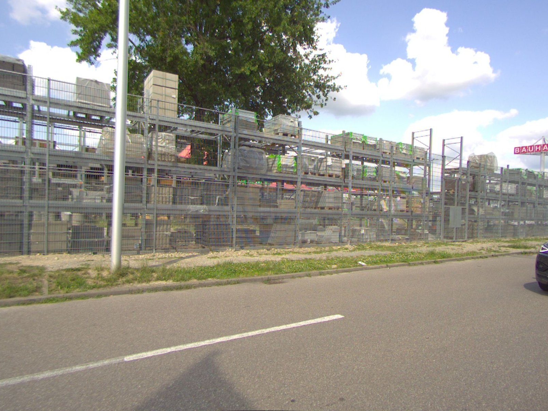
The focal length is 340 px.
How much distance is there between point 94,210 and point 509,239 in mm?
20137

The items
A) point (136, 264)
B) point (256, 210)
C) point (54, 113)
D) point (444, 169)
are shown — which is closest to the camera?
point (136, 264)

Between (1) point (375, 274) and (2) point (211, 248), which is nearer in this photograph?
(1) point (375, 274)

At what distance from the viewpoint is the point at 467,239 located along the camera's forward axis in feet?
57.6

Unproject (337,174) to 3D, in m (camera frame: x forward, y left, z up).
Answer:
(13.80, -2.59, 1.21)

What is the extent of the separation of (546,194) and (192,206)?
85.7 ft

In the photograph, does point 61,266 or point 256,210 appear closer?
point 61,266

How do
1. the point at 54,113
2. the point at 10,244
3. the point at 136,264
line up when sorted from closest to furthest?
1. the point at 136,264
2. the point at 10,244
3. the point at 54,113

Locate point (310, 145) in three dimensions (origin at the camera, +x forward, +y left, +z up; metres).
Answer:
(13.00, -1.39, 2.23)

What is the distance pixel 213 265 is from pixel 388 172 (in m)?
9.76

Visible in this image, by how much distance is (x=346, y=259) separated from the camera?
9.76 m

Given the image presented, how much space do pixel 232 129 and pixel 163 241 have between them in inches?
164

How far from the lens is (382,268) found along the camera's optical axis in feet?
30.3

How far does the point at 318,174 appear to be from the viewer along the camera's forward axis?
13.2 metres

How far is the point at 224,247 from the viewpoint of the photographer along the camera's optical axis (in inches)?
417

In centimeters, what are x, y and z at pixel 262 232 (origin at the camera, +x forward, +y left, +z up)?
(1286, 46, -98)

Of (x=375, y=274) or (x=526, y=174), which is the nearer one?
(x=375, y=274)

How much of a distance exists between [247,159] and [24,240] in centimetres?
654

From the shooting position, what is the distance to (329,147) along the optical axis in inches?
534

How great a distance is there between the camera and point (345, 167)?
1417 centimetres

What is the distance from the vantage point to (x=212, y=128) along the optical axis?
424 inches

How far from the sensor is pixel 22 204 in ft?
26.2

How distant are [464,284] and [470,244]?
913 cm
